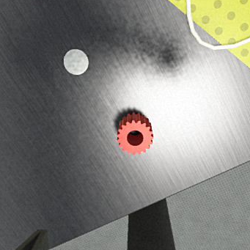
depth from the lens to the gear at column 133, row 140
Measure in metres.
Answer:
0.218 metres
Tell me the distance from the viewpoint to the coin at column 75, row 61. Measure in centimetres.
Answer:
21.0 centimetres
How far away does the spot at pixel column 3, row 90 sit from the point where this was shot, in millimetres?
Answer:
222 millimetres
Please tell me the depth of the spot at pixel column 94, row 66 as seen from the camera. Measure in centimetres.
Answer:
21.3 centimetres
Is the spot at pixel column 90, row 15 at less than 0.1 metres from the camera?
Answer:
No
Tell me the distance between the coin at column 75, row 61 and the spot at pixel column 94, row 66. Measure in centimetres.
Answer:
1.5 centimetres
